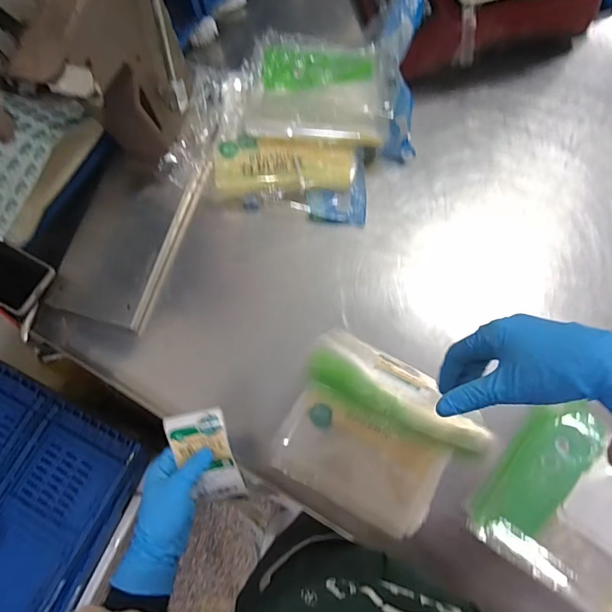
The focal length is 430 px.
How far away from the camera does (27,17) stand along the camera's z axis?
0.422 m

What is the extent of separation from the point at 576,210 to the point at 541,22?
29.6 centimetres

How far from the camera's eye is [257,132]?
70.4 cm

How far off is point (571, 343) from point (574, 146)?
0.547 metres

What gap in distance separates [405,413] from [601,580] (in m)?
0.339

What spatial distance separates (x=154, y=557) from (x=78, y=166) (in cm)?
54.0

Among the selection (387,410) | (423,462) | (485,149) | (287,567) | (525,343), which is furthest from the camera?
(485,149)

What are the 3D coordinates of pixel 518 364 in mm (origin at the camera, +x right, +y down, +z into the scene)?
(164, 45, 323)

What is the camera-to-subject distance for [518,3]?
0.661 meters

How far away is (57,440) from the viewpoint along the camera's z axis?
2.589 feet

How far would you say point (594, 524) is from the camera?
0.504m

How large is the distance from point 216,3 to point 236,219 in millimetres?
382

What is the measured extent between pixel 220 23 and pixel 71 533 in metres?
0.953

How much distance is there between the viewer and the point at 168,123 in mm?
623

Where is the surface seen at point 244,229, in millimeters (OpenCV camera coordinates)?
(-97, -120, 700)

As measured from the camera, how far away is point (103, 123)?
64.7 cm

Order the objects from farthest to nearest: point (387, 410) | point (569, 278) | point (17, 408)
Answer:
point (17, 408)
point (569, 278)
point (387, 410)

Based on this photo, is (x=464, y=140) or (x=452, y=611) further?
(x=464, y=140)

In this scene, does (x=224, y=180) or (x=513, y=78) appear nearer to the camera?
(x=224, y=180)

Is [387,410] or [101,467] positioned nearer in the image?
[387,410]

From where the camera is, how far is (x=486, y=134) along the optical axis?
2.377ft

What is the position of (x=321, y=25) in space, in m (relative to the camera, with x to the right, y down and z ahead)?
(0.037, -0.618, 0.995)

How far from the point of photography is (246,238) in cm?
69.8
